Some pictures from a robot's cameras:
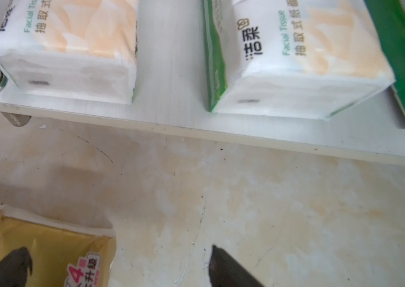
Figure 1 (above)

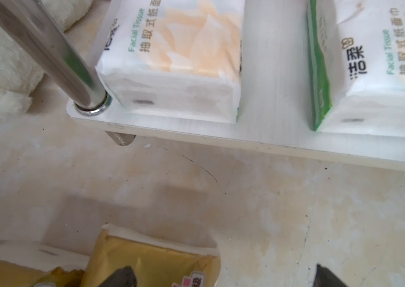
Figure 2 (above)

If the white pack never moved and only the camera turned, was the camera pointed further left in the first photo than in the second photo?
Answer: no
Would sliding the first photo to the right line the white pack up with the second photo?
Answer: yes
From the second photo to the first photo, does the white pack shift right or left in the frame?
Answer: left
